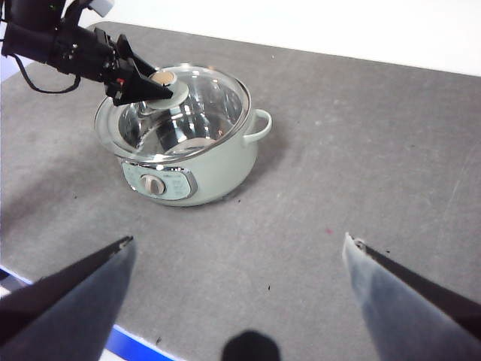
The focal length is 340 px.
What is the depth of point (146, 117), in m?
0.598
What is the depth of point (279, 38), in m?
0.902
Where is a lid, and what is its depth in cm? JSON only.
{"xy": [201, 118], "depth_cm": 63.4}
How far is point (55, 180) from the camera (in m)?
0.645
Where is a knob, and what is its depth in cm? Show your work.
Location: (152, 184)
Edge pixels: (142, 185), (164, 185)
Apparent span = 164 - 142 = 22 px
Physical span ≈ 3.3 cm
Distance from the camera = focal length * physical span / apparent span = 340 * 3.3 / 22 = 51.0 cm
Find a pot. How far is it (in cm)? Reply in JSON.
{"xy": [177, 134], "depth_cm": 64.4}
